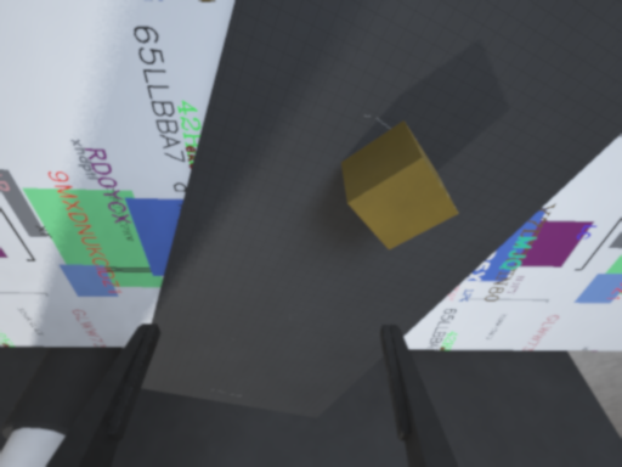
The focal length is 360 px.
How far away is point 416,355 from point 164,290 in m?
0.546

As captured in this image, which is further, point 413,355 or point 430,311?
point 413,355

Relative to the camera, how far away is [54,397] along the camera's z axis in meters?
0.436

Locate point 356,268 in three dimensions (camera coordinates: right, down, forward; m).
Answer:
(0.035, 0.027, 0.278)

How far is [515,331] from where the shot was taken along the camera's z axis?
34.3cm

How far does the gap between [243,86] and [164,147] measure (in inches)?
2.47

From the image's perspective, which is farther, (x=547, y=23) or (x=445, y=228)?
(x=445, y=228)

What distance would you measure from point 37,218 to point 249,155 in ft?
0.519

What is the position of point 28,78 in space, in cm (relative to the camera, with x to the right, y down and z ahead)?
(-14.6, -8.0, 18.5)

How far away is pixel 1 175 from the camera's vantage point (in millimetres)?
222

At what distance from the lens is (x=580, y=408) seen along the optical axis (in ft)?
2.054

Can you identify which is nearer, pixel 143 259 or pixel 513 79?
pixel 513 79

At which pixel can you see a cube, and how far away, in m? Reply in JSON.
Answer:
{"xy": [396, 187], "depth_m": 0.178}

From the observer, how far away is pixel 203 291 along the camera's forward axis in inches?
11.52

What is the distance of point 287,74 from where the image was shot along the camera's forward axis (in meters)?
0.183

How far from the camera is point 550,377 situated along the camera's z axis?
667 millimetres

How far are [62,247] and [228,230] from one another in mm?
126

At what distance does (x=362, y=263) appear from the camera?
10.79 inches
